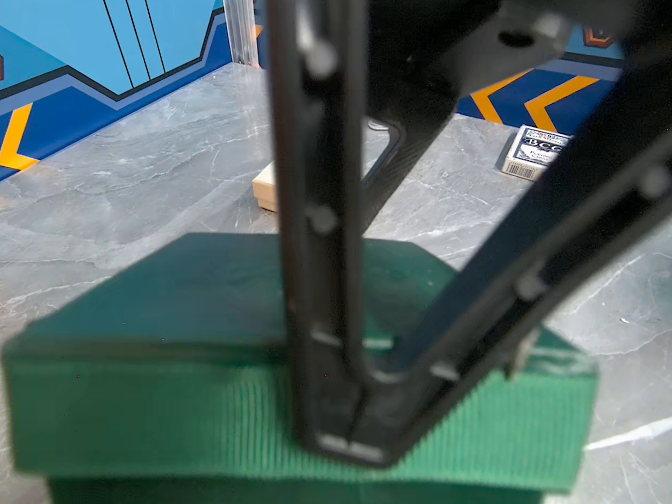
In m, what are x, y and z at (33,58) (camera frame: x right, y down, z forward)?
(-0.411, -0.245, 0.450)

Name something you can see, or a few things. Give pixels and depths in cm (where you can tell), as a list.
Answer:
- beige box (266, 188)
- lid (188, 414): 5.0 cm

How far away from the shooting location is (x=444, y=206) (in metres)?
0.417

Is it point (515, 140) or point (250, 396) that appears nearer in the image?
point (250, 396)

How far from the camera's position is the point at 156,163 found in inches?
18.10

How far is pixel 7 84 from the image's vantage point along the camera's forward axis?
43.3cm

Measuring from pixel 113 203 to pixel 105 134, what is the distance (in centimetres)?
17.8

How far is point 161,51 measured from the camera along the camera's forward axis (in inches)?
24.22

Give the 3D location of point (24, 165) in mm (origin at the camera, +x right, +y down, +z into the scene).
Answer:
(-447, -116, 476)

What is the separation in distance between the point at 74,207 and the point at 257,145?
23.6cm

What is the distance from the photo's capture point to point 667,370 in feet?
0.969

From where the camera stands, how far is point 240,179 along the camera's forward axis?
1.452ft

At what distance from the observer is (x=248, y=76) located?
66.1 centimetres

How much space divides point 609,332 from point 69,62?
2.330 ft

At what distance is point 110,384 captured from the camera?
0.048m

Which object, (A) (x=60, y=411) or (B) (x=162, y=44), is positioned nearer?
(A) (x=60, y=411)

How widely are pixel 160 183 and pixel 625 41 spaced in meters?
0.464

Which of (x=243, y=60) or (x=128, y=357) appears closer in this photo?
(x=128, y=357)
